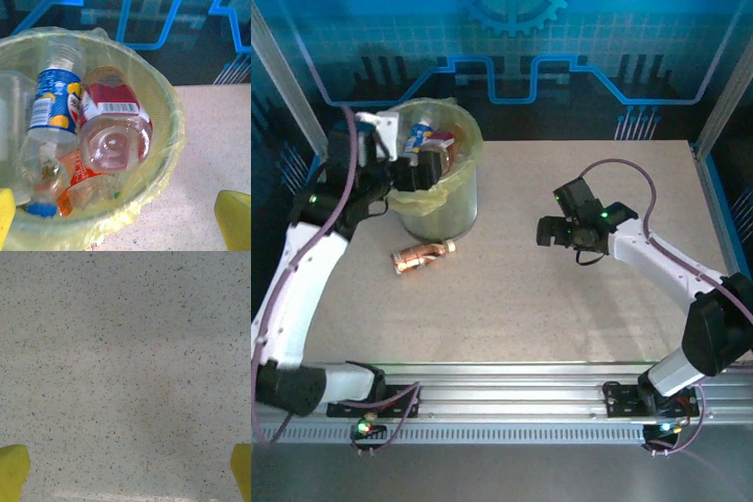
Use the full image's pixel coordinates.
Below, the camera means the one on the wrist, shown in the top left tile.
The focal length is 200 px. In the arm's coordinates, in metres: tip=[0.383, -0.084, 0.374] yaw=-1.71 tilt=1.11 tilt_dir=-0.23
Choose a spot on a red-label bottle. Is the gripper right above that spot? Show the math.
Red-label bottle: at (116, 144)
Going straight down, the gripper lands at: (94, 230)
Gap right in the image ≈ 0.014 m
Gap up in the image ≈ 0.068 m
Image right, in the arm's axes = (cos(yaw), sin(yaw)) = (cos(-1.71), sin(-1.71)) = (-0.139, -0.990)
Image up, in the arm's axes = (-sin(yaw), cos(yaw)) = (0.990, -0.139)
Move = gap right × image right + gap up × image up = 0.014 × (-0.139, -0.990) + 0.068 × (0.990, -0.139) = (0.065, -0.023) m
Target = tip + move = (0.383, -0.084) + (0.065, -0.023) = (0.448, -0.107) m
Length of the move = √(0.065² + (-0.023)²) = 0.069 m
Lined up (within 0.02 m)? 0.069 ≥ 0.02, so no
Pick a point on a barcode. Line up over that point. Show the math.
Barcode: at (115, 107)
Going straight down, the gripper lands at: (94, 230)
Gap right in the image ≈ 0.008 m
Gap up in the image ≈ 0.090 m
Image right, in the arm's axes = (cos(yaw), sin(yaw)) = (cos(-1.71), sin(-1.71)) = (-0.139, -0.990)
Image up, in the arm's axes = (-sin(yaw), cos(yaw)) = (0.990, -0.139)
Move = gap right × image right + gap up × image up = 0.008 × (-0.139, -0.990) + 0.090 × (0.990, -0.139) = (0.088, -0.020) m
Target = tip + move = (0.383, -0.084) + (0.088, -0.020) = (0.471, -0.104) m
Length of the move = √(0.088² + (-0.020)²) = 0.090 m
Already lined up (within 0.02 m)? 0.090 ≥ 0.02, so no
